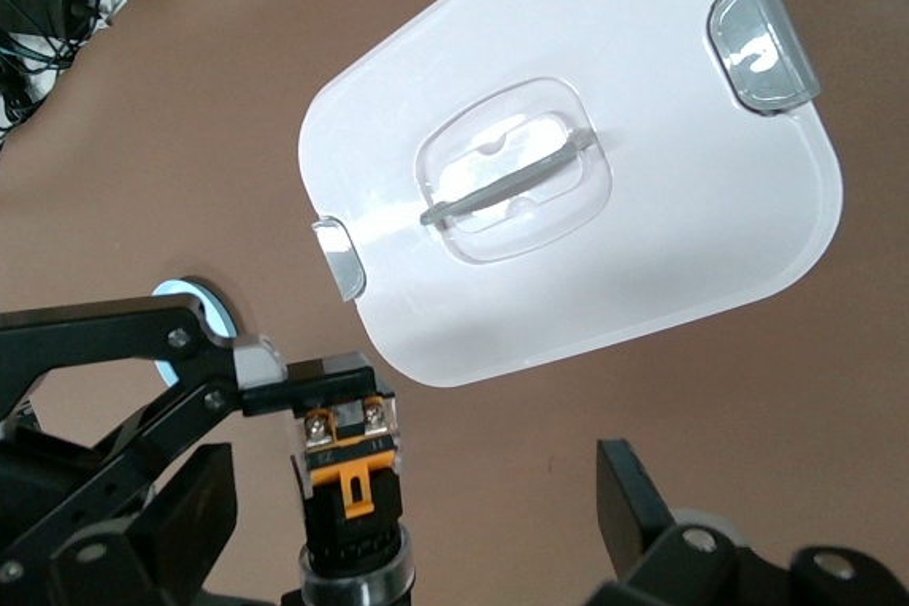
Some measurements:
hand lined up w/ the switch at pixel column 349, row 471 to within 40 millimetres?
No
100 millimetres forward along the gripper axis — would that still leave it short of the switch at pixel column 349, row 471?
No
